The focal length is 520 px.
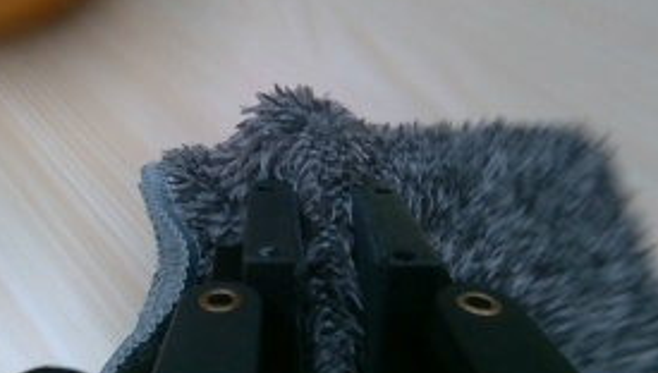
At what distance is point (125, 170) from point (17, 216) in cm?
3.5

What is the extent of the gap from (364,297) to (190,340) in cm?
3.4

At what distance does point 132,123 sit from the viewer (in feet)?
0.56

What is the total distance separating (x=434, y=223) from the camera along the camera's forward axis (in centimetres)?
10.7

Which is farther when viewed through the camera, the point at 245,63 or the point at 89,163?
the point at 245,63

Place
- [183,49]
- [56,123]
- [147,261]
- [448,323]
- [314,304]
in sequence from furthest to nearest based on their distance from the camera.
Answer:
[183,49], [56,123], [147,261], [314,304], [448,323]

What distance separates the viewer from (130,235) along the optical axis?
0.15 m

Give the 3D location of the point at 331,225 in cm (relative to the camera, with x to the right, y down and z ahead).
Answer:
(0.0, 0.7, 9.9)

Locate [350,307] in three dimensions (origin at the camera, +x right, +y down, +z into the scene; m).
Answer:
(0.003, 0.020, 0.089)

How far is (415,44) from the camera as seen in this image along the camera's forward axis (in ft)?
0.65

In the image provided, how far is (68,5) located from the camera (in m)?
0.21

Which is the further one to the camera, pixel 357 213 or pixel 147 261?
pixel 147 261

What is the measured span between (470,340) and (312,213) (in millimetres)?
44

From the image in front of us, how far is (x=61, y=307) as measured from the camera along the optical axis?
134mm

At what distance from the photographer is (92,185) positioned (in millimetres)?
156

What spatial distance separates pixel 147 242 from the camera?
0.15 meters

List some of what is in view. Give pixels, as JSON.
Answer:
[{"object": "cloth", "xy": [501, 204]}]

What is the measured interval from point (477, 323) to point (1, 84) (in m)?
0.19
